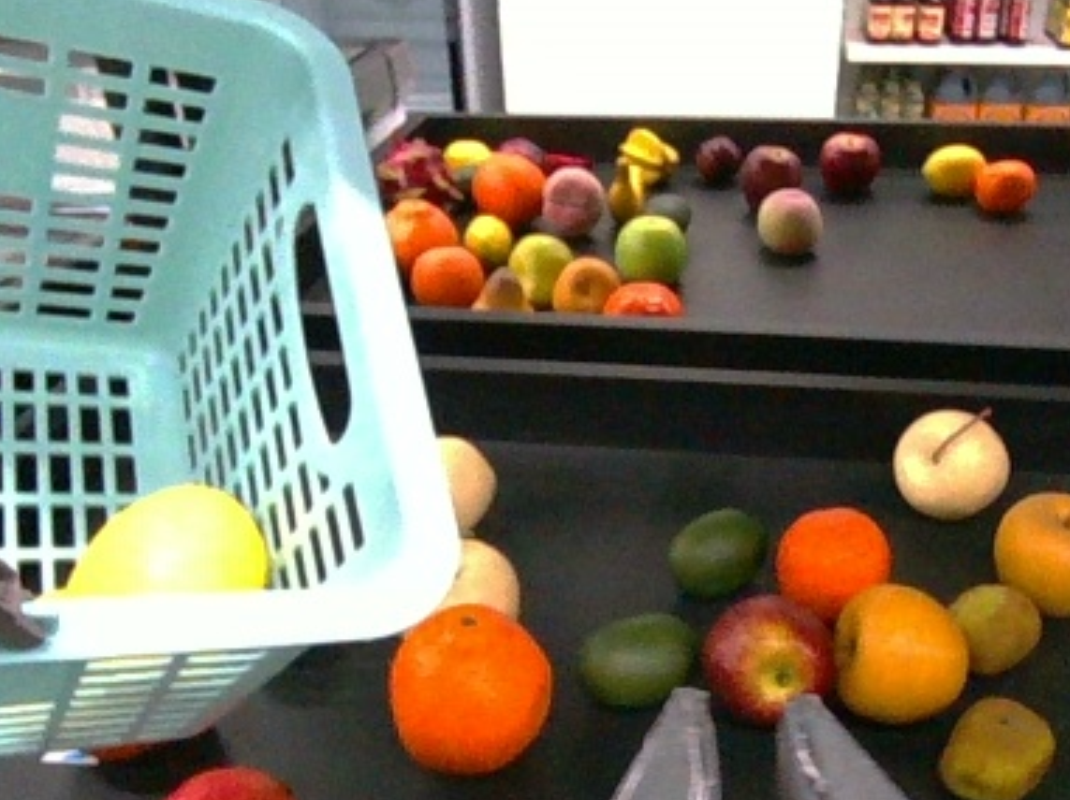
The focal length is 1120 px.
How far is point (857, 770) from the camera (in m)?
0.087
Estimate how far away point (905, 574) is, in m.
0.843
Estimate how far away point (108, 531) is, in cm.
43.3
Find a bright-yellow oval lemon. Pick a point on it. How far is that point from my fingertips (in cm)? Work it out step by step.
Where the fingertips would meet: at (731, 734), depth: about 10.0 cm
Bright-yellow oval lemon: at (167, 543), depth: about 42.1 cm
Ahead = object depth - fingertip depth = 42.1 - 10.0 = 32.1 cm
Right of the fingertips: about -18.8 cm
Down from the fingertips: about 0.0 cm
Total distance = sqrt(ahead^2 + right^2 + down^2) = sqrt(32.1^2 + (-18.8)^2 + 0.0^2) = 37.2 cm
